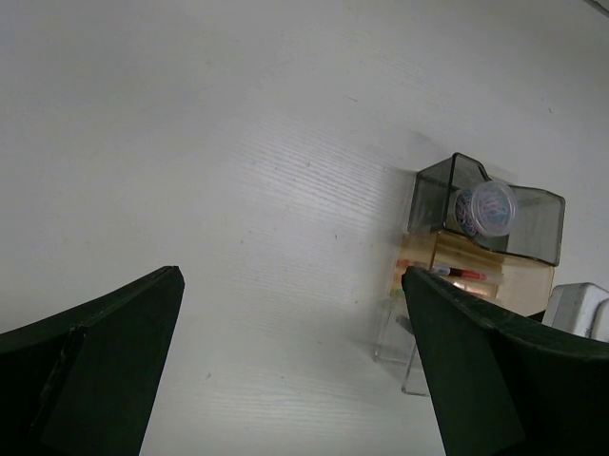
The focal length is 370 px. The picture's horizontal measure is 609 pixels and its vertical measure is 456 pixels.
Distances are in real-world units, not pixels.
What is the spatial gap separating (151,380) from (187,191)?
242 mm

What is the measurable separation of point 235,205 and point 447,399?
0.28 metres

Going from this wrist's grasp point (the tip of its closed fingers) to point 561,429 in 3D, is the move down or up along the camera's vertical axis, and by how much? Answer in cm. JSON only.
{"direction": "down", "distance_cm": 1.7}

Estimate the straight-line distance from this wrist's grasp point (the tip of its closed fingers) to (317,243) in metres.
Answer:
0.23

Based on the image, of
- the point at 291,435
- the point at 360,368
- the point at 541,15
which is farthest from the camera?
the point at 541,15

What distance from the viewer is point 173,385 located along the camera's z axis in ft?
1.10

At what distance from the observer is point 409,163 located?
41.8 centimetres

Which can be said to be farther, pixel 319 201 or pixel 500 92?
pixel 500 92

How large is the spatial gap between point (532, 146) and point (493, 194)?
0.15 m

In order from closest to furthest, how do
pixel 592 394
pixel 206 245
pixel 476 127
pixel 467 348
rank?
pixel 592 394
pixel 467 348
pixel 206 245
pixel 476 127

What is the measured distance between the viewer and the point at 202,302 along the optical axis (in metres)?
0.34

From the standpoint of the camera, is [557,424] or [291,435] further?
[291,435]

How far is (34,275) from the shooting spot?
300mm

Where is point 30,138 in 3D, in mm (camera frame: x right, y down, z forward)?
(-225, -78, 300)

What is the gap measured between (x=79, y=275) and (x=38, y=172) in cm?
9.1

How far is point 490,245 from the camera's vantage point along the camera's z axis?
0.44 meters

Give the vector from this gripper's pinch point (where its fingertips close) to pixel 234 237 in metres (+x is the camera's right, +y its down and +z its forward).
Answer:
(-0.063, -0.013, 0.204)

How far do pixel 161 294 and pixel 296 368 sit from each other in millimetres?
273

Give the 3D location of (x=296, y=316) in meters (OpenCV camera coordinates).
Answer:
(-0.011, 0.084, 0.373)

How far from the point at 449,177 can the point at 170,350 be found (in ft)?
1.01

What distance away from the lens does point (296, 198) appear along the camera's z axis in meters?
0.37

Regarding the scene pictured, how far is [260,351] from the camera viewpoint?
36.1cm

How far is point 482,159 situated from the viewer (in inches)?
17.81

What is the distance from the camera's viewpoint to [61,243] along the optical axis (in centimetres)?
30.6

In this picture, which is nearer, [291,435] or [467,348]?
[467,348]

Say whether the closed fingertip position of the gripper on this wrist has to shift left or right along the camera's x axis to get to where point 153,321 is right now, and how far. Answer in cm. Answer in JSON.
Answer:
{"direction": "left", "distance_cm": 4.5}

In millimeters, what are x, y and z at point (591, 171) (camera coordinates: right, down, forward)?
(398, -87, 516)
